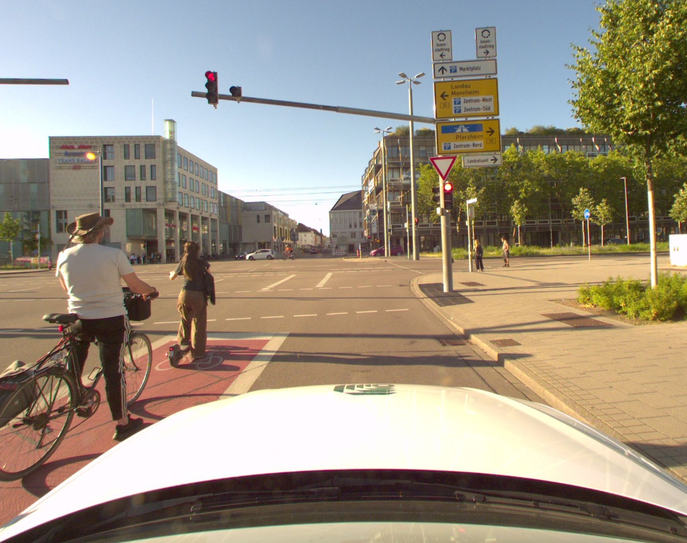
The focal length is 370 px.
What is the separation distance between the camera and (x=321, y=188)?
3393 centimetres

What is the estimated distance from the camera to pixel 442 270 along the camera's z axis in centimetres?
2006

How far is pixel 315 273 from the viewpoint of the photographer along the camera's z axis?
20.0m

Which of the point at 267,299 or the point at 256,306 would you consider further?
the point at 267,299

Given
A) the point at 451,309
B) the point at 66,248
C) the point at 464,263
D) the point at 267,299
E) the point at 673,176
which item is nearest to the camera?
the point at 66,248

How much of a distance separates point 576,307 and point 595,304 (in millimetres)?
387

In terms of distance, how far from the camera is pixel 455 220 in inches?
2405

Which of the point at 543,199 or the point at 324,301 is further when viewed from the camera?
the point at 543,199

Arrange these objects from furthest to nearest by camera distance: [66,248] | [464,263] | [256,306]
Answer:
1. [464,263]
2. [256,306]
3. [66,248]

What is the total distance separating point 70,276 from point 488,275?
1479cm

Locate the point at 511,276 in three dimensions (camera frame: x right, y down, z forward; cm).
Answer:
(660, 20, 1431)

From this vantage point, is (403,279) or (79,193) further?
(79,193)

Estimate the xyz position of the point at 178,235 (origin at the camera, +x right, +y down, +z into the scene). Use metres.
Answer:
(-29.67, -6.47, 68.44)

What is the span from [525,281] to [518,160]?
49.1 metres

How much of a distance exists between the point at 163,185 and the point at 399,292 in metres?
62.5

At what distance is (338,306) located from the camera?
9.30 meters

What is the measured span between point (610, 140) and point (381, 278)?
10.3 metres

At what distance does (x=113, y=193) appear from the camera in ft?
203

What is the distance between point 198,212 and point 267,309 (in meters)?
74.8

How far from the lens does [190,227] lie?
73443mm

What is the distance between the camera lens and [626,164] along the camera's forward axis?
7163 millimetres

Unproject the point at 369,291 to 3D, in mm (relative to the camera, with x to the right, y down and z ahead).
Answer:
(857, 610, 12011)

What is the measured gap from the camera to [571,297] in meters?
8.62
